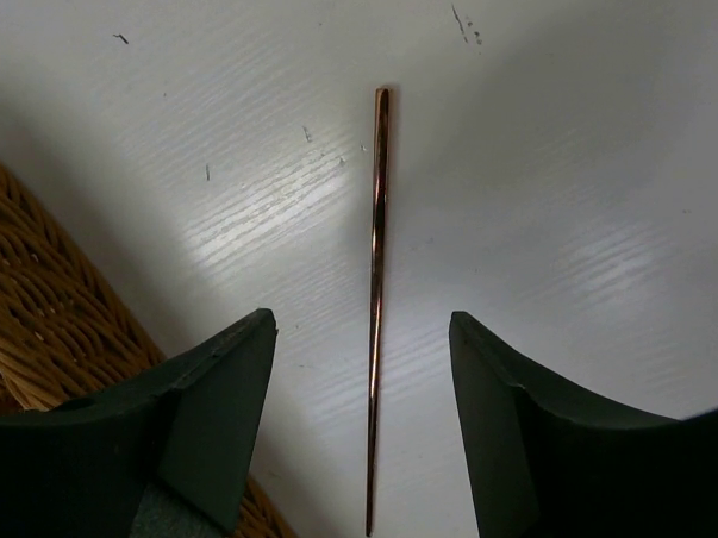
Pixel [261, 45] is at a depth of 17.8 cm.
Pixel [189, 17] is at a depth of 17.8 cm.
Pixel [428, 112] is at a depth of 17.7 cm.
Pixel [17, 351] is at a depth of 16.8 cm.
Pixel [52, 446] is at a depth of 5.1 cm.
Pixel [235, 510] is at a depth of 11.3 cm.
